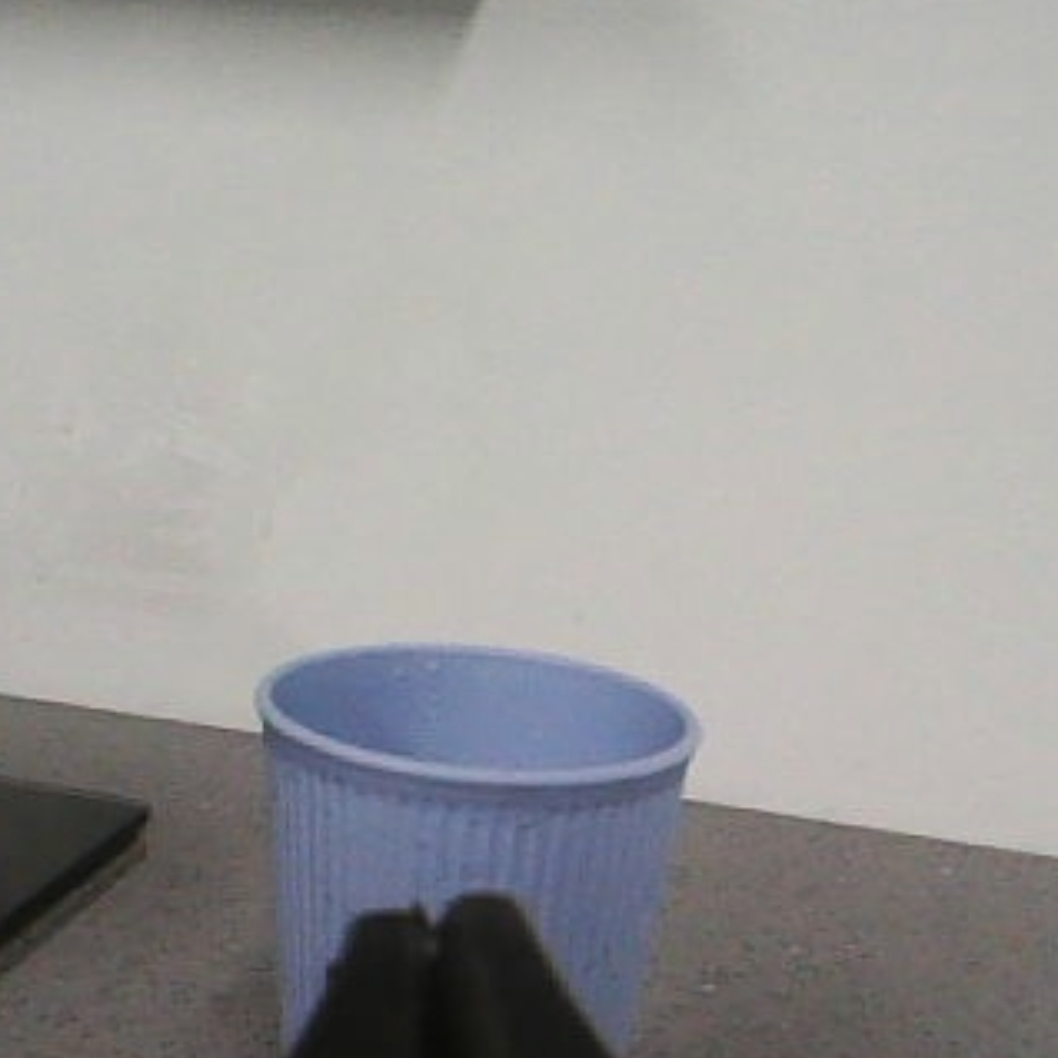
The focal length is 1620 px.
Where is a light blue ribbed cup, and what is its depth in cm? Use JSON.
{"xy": [440, 823], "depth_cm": 26.2}
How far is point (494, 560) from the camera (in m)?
0.580
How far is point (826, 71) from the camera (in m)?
0.526
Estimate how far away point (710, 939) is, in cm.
46.4
